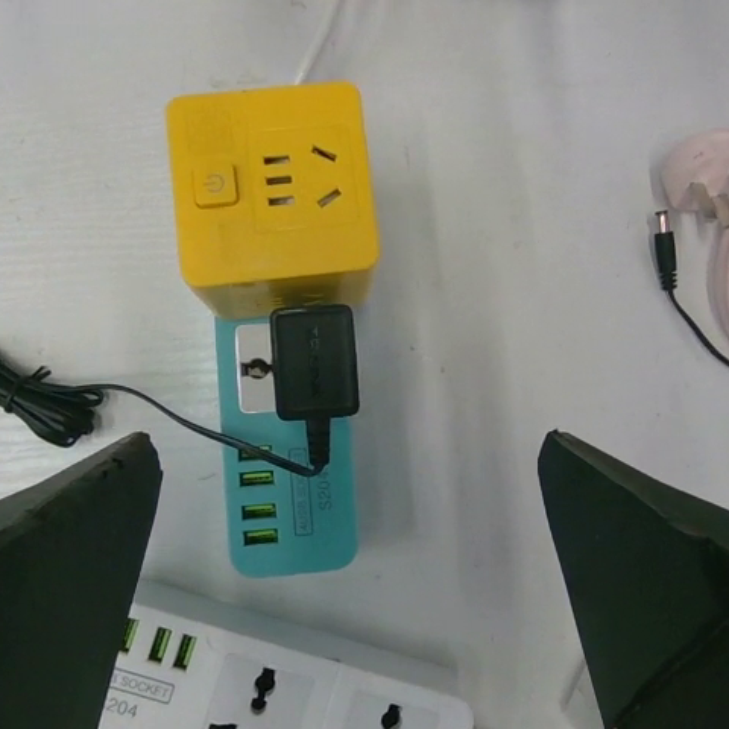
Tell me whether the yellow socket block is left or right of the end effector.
Left, that's it.
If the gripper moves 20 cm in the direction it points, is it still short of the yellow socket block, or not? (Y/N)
N
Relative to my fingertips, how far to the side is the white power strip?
Roughly 4.8 cm left.
